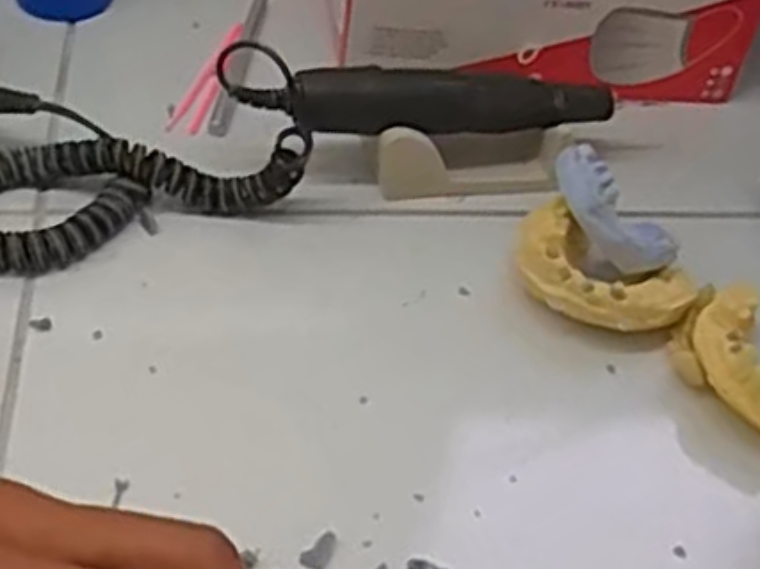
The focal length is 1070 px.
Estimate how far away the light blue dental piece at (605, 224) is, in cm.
42.4
